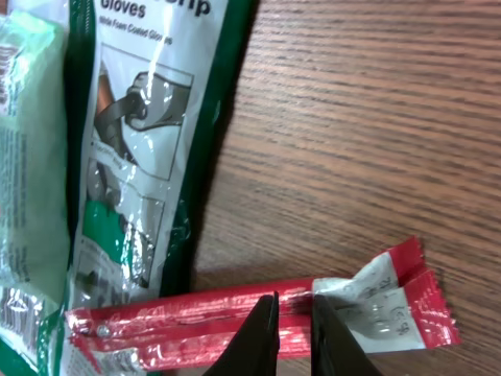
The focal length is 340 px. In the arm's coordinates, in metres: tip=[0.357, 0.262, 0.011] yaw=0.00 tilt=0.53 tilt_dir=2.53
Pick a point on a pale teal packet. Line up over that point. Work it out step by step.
Pale teal packet: pixel (16, 228)
Going straight down, the gripper lands at: (316, 288)
Offset right in the picture ≈ -0.124 m
Offset up in the picture ≈ 0.012 m
Picture right, in the arm's axes = (cos(yaw), sin(yaw)) = (cos(0.00), sin(0.00)) = (1.000, 0.000)
Picture up, in the arm's axes = (-sin(yaw), cos(yaw)) = (0.000, 1.000)
Move = offset right × picture right + offset up × picture up = -0.124 × (1.000, 0.000) + 0.012 × (0.000, 1.000) = (-0.124, 0.012) m
Goal = tip + move = (0.357, 0.262) + (-0.124, 0.012) = (0.233, 0.274) m
Distance to move = √((-0.124)² + 0.012²) = 0.125 m
Lined up before the move (within 0.02 m)? 0.125 ≥ 0.02, so no
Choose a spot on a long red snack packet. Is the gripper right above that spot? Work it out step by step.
Long red snack packet: pixel (168, 333)
Going straight down, the gripper lands at: (316, 288)
Offset right in the picture ≈ -0.058 m
Offset up in the picture ≈ -0.026 m
Picture right, in the arm's axes = (cos(yaw), sin(yaw)) = (cos(0.00), sin(0.00)) = (1.000, 0.000)
Picture up, in the arm's axes = (-sin(yaw), cos(yaw)) = (0.000, 1.000)
Move = offset right × picture right + offset up × picture up = -0.058 × (1.000, 0.000) + (-0.026) × (0.000, 1.000) = (-0.058, -0.026) m
Goal = tip + move = (0.357, 0.262) + (-0.058, -0.026) = (0.299, 0.236) m
Distance to move = √((-0.058)² + (-0.026)²) = 0.064 m
Lined up (within 0.02 m)? 0.064 ≥ 0.02, so no
